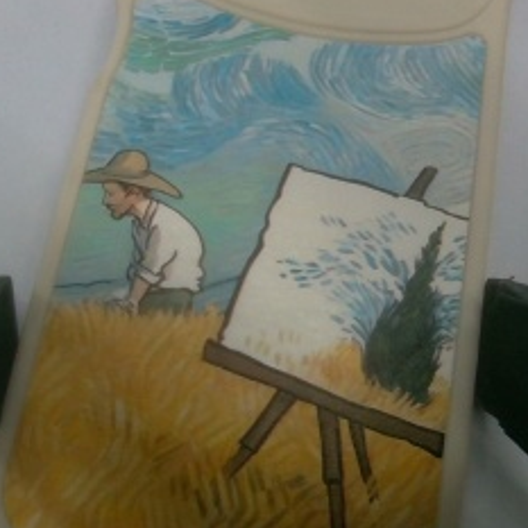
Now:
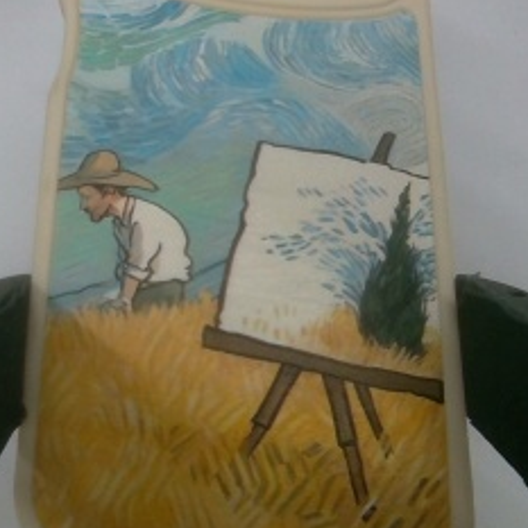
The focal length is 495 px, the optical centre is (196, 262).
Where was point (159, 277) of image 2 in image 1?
moved
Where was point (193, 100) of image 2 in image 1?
moved
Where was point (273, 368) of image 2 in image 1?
moved
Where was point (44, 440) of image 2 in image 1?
moved
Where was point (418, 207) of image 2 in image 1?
moved
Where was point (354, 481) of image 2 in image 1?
moved
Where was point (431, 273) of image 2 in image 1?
moved
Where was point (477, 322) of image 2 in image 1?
on the gripper
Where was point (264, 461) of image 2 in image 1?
moved
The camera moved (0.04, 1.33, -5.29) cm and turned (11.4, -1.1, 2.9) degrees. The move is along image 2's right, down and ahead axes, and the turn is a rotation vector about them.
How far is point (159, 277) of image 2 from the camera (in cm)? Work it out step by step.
Match in image 1: it moved, so can't triangulate
Depth ≈ 7.8 cm
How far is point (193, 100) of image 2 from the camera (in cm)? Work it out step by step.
Match in image 1: it moved, so can't triangulate
Depth ≈ 8.5 cm
